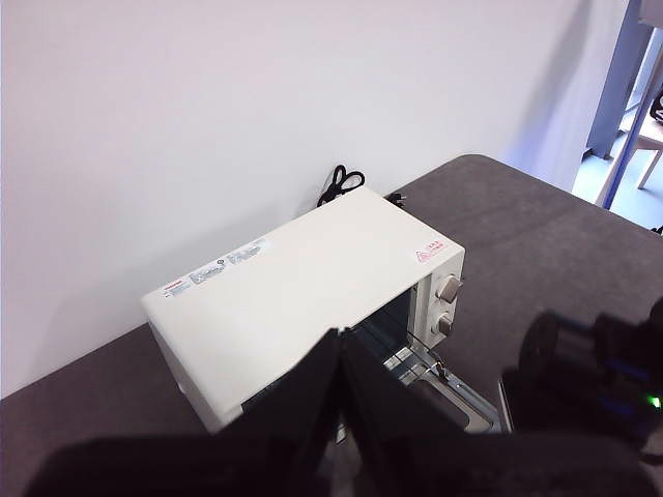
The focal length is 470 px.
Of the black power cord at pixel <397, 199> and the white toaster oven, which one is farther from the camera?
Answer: The farther one is the black power cord.
